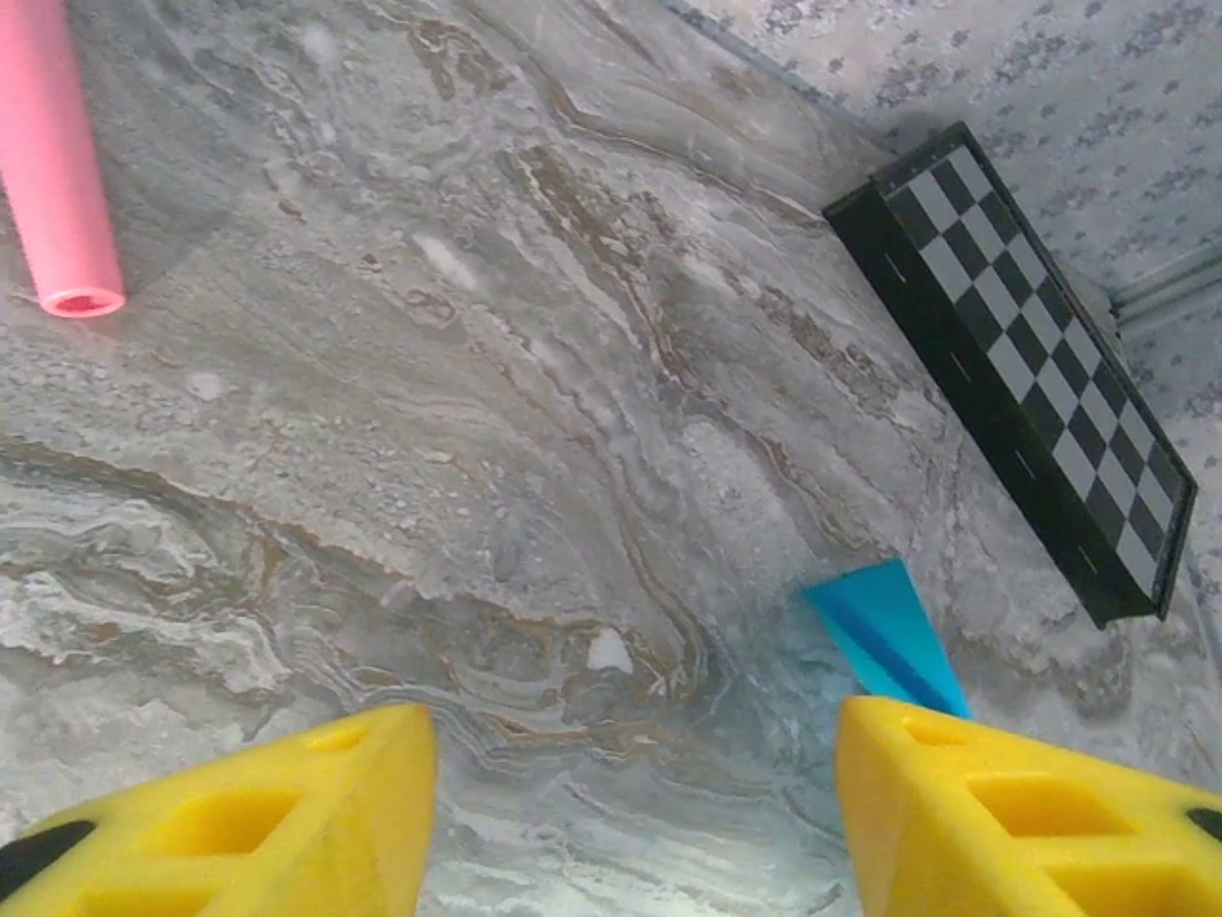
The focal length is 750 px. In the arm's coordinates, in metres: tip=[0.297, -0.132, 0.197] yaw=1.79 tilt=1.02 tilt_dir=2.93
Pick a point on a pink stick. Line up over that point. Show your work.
Pink stick: pixel (58, 155)
Spot straight below the gripper: (300, 778)
Gap right in the image ≈ -0.108 m
Gap up in the image ≈ 0.172 m
Image right, in the arm's axes = (cos(yaw), sin(yaw)) = (cos(1.79), sin(1.79)) = (-0.217, 0.976)
Image up, in the arm's axes = (-sin(yaw), cos(yaw)) = (-0.976, -0.217)
Move = gap right × image right + gap up × image up = -0.108 × (-0.217, 0.976) + 0.172 × (-0.976, -0.217) = (-0.144, -0.143) m
Target = tip + move = (0.297, -0.132) + (-0.144, -0.143) = (0.153, -0.275) m
Distance to move = √((-0.144)² + (-0.143)²) = 0.203 m
Already lined up (within 0.02 m)? 0.203 ≥ 0.02, so no
